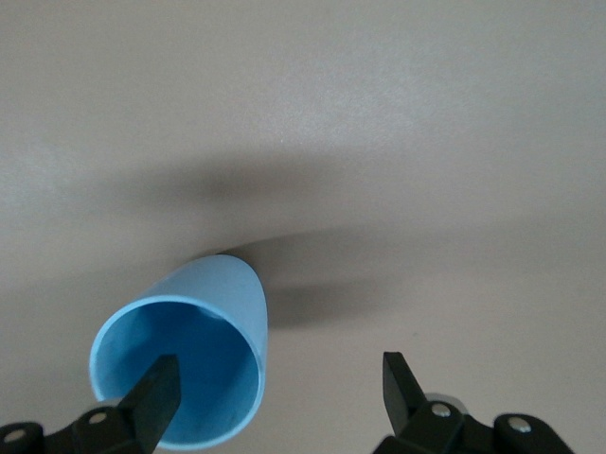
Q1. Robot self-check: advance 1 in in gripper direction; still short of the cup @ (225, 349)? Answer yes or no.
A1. yes

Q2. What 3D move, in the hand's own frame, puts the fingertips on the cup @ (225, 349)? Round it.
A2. left by 4 cm; down by 3 cm; forward by 7 cm

